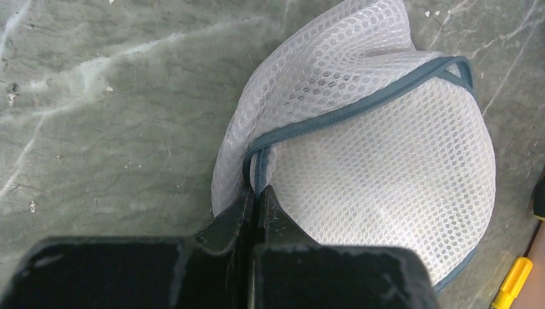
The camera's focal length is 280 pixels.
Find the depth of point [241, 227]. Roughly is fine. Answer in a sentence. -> From where the picture was taken, point [241, 227] is about 9 cm away.
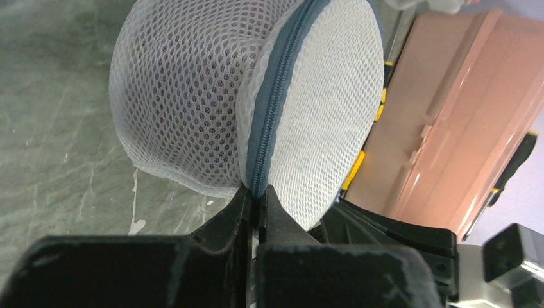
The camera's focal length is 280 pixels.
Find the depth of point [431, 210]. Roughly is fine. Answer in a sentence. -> From where the picture was taken, point [431, 210] is about 47 cm away.
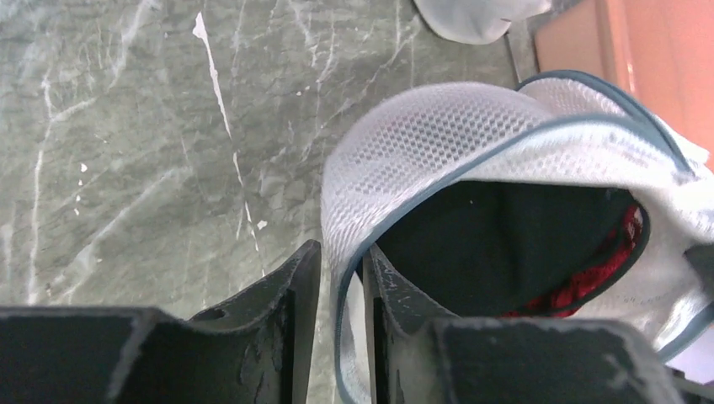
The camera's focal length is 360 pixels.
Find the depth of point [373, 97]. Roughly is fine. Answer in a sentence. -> From where the picture was taken, point [373, 97] is about 37 cm away.
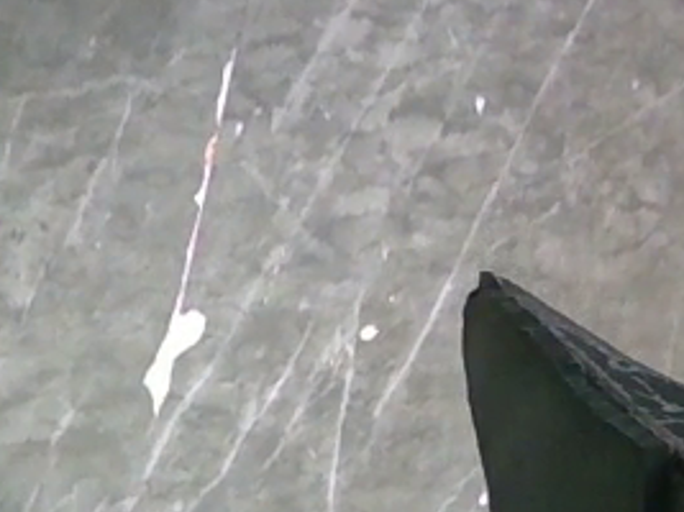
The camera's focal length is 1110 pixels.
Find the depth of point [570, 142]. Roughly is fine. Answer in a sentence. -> From where the picture was taken, point [570, 142] is about 46 cm away.
